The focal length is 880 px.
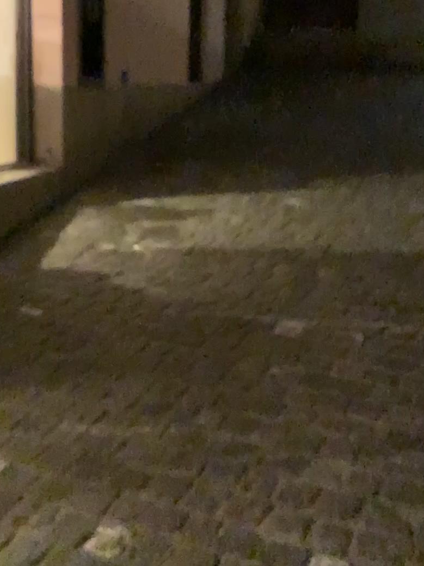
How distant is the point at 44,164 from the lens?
4.65 meters

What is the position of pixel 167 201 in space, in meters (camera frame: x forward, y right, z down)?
(4.46, -0.23, -0.41)

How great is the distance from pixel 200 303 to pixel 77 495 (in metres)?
1.20

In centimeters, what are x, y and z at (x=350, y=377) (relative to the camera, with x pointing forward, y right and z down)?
(269, 42, 28)

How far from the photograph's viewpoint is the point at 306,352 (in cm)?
285

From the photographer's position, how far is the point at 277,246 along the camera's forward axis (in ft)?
12.5

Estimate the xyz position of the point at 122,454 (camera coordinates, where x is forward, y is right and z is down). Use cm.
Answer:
(230, -23, 43)

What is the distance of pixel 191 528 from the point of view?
6.63ft

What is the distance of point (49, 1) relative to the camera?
179 inches

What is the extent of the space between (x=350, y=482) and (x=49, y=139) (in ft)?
10.0

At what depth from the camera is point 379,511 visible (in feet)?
6.79

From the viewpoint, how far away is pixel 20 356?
9.27 feet

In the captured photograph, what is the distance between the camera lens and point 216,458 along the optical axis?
7.48 ft

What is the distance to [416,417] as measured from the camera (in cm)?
246
